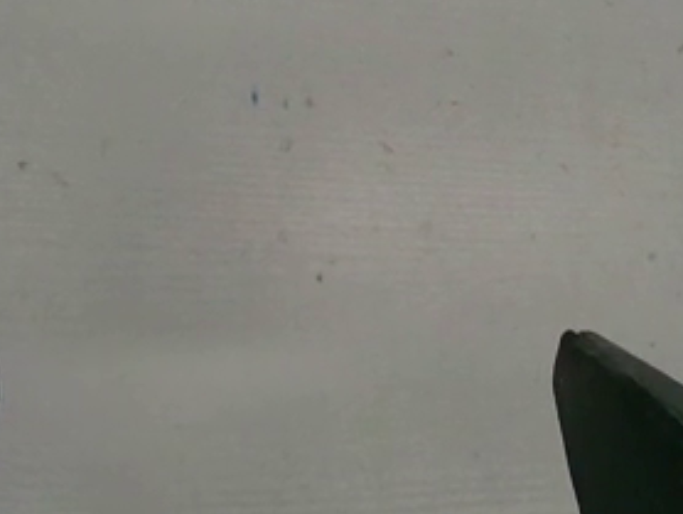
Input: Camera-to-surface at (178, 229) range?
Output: 0.308 metres
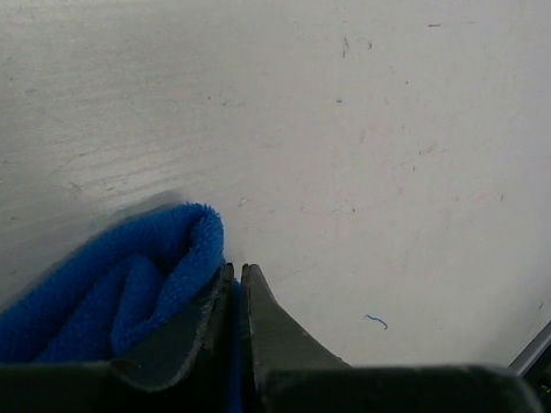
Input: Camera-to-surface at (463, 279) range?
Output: 0.286 metres
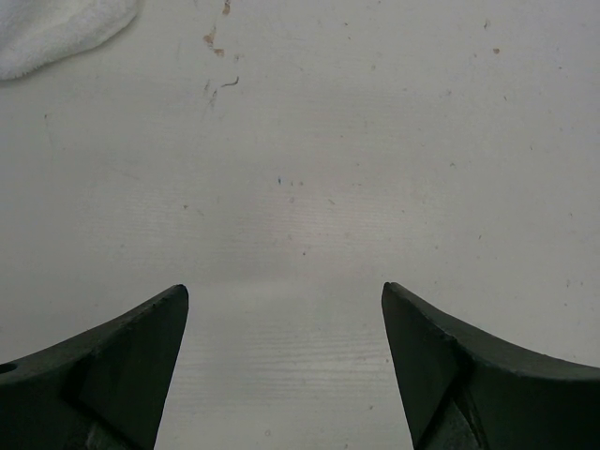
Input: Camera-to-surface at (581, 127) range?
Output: 0.358 metres
